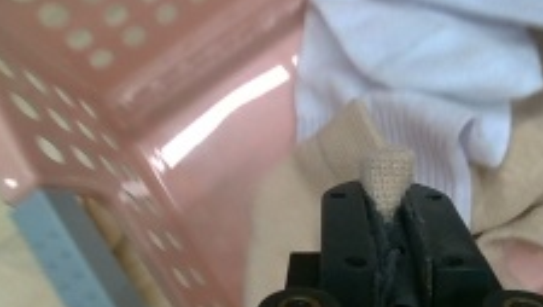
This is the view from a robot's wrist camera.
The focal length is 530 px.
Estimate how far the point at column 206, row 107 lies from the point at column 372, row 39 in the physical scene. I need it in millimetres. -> 75 millimetres
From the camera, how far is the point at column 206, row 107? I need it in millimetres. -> 224 millimetres
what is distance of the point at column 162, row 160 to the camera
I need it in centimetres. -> 22 centimetres
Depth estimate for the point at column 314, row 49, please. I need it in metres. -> 0.21 metres
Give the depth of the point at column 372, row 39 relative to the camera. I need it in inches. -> 7 inches
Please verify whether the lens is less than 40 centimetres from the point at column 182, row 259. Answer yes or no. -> yes
